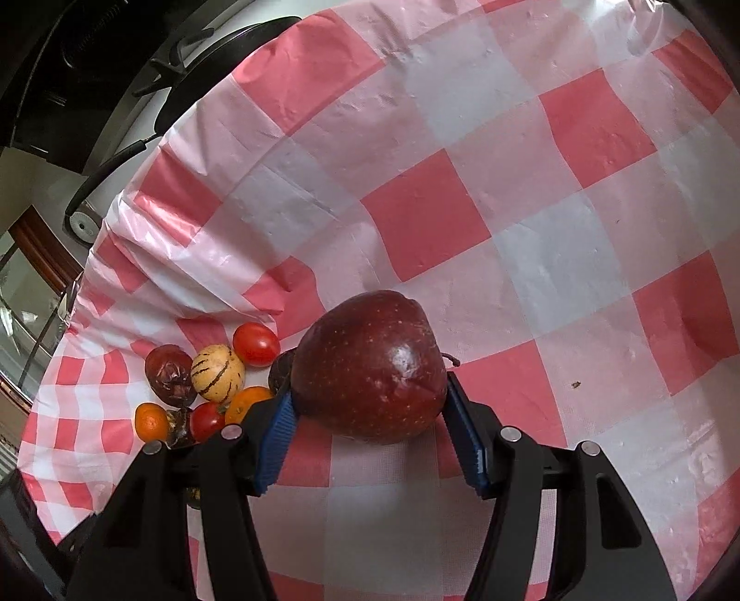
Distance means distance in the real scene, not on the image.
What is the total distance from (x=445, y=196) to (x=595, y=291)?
0.09m

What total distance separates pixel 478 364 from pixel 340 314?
74 mm

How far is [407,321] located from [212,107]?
0.14 metres

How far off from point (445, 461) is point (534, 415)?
0.143ft

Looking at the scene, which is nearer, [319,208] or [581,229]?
[581,229]

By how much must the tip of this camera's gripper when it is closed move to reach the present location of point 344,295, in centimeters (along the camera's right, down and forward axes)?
(-1.8, -4.4, 5.1)

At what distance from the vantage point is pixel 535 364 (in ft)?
0.37

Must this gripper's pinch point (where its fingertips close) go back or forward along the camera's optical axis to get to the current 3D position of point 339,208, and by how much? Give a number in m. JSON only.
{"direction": "forward", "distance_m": 0.020}

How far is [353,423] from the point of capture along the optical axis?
3.48 inches

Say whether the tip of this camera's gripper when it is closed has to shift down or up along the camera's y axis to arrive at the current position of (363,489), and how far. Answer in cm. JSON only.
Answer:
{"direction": "down", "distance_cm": 5.0}

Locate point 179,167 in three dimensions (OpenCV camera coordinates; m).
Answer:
(-0.109, -0.079, 0.119)

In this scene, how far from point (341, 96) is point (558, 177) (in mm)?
108

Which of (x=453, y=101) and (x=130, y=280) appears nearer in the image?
(x=453, y=101)

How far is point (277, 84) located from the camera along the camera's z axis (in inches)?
3.67

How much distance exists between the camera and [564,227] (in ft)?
0.36

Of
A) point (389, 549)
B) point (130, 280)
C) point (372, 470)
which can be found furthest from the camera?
point (130, 280)

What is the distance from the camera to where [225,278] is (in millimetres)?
180

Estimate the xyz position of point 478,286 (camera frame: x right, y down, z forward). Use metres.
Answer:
(0.055, -0.010, 0.138)

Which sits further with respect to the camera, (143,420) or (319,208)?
(143,420)

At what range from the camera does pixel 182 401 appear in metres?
0.21

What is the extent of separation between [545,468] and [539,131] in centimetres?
13.8

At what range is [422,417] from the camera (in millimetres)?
90

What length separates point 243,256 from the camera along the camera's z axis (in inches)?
6.89

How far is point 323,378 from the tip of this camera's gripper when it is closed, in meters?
0.04

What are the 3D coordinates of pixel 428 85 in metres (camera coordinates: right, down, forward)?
(0.025, -0.098, 0.096)

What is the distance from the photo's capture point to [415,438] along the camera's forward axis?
0.12m

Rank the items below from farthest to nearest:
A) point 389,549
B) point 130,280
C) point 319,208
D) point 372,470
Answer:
point 130,280 > point 319,208 > point 372,470 > point 389,549
